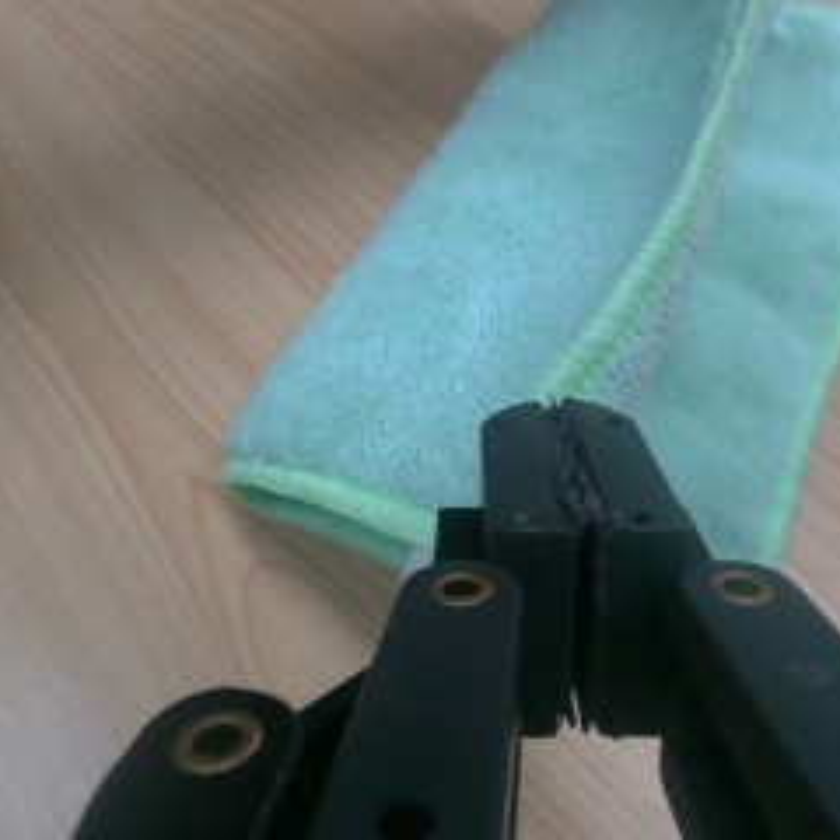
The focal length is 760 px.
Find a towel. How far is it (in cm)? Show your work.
Pixel: (617, 257)
Endpoints: (399, 203), (839, 357)
Size in pixels = sqrt((839 - 399)^2 + (357 - 203)^2) = 466 px
Actual size ≈ 13.4 cm
Depth = focal length * actual size / size in pixels = 760 * 13.4 / 466 = 21.9 cm
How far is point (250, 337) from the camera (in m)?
0.22
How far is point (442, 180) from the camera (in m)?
0.24
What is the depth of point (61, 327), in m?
0.22
